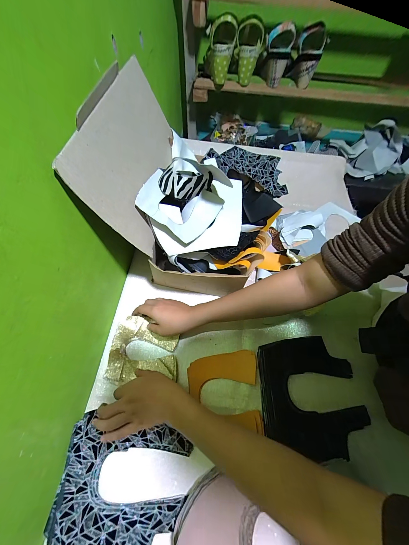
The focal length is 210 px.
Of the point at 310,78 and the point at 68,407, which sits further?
the point at 310,78

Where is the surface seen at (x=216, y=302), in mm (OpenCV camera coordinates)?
(21, 55, 369)

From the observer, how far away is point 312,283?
317 millimetres

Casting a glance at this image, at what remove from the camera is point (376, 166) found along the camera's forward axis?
811 millimetres

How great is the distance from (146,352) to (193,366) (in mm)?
100

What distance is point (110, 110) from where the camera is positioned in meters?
0.324

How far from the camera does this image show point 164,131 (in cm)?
44.1

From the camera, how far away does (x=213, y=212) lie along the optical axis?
1.310ft

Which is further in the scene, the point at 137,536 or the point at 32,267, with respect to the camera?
the point at 137,536

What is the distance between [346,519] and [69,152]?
1.579ft

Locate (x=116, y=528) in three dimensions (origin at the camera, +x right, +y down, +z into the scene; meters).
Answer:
(-0.122, 0.356, 0.285)

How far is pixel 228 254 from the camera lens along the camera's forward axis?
408 mm

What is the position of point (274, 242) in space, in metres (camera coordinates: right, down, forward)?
(0.179, -0.075, 0.521)

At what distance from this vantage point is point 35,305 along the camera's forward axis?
0.743 ft

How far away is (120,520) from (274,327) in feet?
1.264

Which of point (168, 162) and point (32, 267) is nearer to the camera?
point (32, 267)

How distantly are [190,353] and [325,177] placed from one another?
0.718 meters

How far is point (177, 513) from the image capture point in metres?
0.295

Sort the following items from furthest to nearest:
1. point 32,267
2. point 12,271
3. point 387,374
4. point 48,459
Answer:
point 387,374 > point 48,459 > point 32,267 > point 12,271

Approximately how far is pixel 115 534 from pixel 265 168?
2.221ft

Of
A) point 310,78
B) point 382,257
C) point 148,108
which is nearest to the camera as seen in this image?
point 382,257

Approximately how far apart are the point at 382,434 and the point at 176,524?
367mm

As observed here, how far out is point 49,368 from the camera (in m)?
0.266
